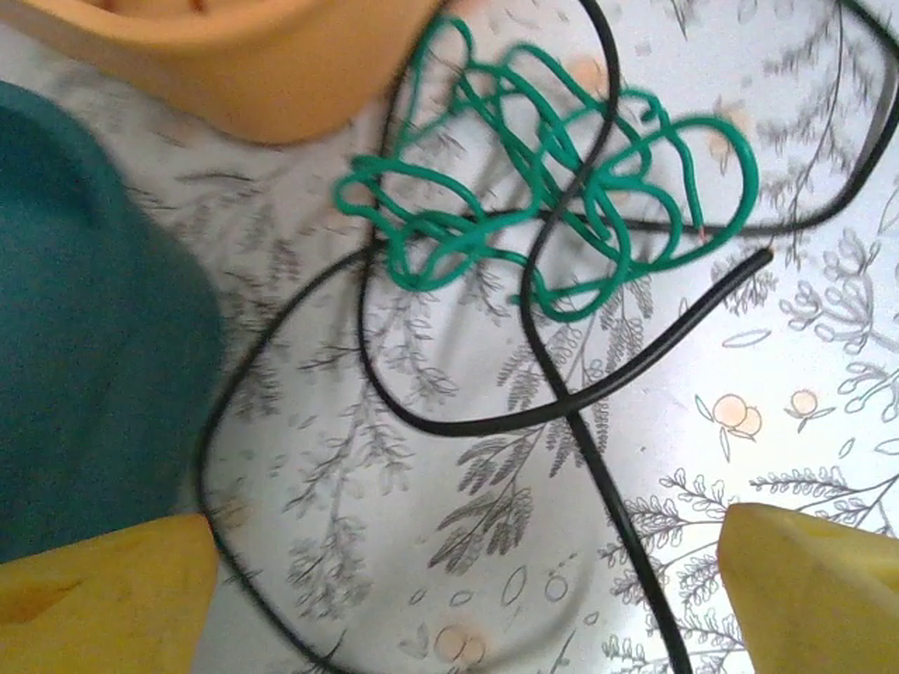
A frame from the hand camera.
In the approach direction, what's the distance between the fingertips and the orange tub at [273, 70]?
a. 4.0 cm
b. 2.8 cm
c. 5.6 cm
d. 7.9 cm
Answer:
d
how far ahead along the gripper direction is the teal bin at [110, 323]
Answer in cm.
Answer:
2.4 cm.
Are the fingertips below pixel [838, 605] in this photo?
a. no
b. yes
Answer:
a
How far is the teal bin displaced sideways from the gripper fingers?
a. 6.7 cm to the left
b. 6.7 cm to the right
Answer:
a
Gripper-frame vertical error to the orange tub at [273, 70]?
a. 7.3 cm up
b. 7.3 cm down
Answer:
a
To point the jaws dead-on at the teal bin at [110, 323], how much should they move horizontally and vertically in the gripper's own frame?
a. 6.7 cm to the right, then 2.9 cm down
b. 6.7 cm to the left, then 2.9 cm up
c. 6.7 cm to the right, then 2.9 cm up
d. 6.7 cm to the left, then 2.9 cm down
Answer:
b
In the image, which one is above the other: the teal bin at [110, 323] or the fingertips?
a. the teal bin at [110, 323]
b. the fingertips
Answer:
a
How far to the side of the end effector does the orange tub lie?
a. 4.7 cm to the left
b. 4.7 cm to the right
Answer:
a
